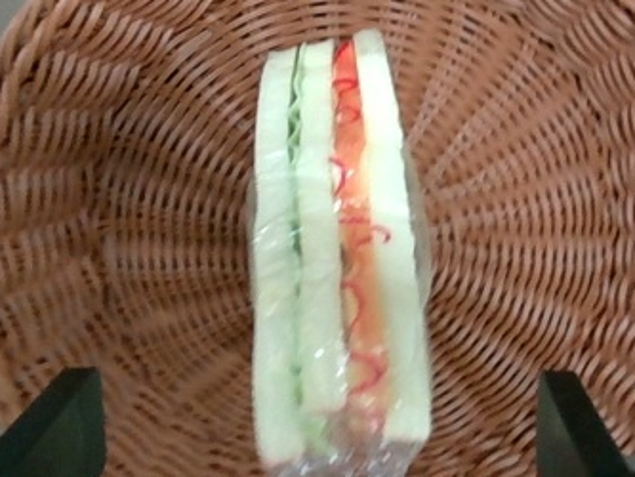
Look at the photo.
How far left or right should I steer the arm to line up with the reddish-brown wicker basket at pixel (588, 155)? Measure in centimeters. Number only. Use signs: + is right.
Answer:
9.9
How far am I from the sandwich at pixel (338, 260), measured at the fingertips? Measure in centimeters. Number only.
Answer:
6.1
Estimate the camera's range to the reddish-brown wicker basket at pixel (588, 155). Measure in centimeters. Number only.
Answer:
30.7
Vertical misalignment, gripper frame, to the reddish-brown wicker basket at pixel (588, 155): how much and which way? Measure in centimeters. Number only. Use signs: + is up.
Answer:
2.4
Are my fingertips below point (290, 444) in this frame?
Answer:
no
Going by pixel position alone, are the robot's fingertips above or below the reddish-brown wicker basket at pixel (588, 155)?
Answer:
below
